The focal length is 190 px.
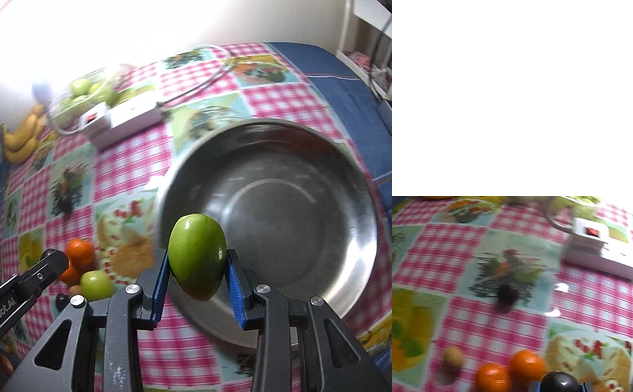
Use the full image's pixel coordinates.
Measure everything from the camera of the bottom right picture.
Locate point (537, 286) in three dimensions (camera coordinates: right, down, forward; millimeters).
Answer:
(30, -10, 229)

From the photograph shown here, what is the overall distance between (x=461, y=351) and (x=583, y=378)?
133 millimetres

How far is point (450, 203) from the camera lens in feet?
1.08

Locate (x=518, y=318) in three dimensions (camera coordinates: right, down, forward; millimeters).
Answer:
(7, 27, 208)

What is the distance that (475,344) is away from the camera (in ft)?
0.64

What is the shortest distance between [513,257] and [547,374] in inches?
7.02

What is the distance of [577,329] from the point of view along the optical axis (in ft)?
0.66

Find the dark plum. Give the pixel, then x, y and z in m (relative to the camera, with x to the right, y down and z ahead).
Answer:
(560, 391), at (0.027, 0.057, 0.095)

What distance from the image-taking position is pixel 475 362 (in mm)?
184

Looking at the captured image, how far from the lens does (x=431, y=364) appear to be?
0.602ft

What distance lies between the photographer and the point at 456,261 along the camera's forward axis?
250 millimetres

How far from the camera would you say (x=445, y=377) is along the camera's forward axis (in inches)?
6.96

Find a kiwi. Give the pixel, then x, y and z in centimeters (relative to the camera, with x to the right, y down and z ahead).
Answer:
(453, 358), at (-6.0, 5.9, 16.7)

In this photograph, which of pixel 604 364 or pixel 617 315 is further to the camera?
pixel 617 315

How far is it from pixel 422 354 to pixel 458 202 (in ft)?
0.93

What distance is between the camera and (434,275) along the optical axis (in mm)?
240

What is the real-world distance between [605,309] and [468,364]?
0.586 feet

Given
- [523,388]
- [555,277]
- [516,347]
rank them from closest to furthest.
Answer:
[523,388]
[516,347]
[555,277]

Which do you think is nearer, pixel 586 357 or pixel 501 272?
pixel 586 357
